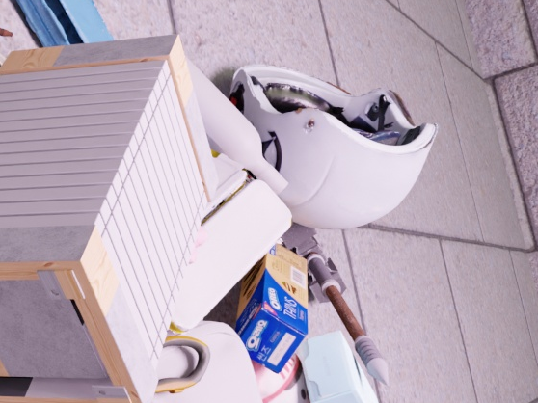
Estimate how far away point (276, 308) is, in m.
0.919
